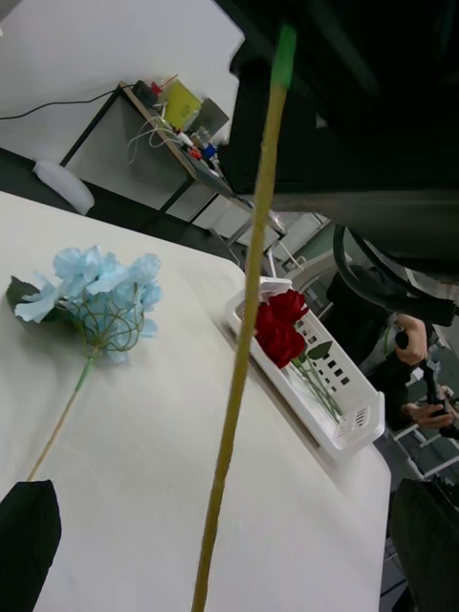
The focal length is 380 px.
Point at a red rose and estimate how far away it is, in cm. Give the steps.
Position in the image: (292, 307)
Edge pixels: (273, 313), (304, 301)
Span in pixels = √((304 - 273)² + (313 - 301)²) = 33 px
Real span ≈ 7.7 cm
Depth = focal length · real span / span in pixels = 380 · 7.7 / 33 = 88.7 cm
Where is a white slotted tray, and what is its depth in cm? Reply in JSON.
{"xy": [362, 411], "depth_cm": 82.1}
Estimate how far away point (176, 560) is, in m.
0.325
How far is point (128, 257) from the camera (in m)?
0.651
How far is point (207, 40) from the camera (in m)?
2.154
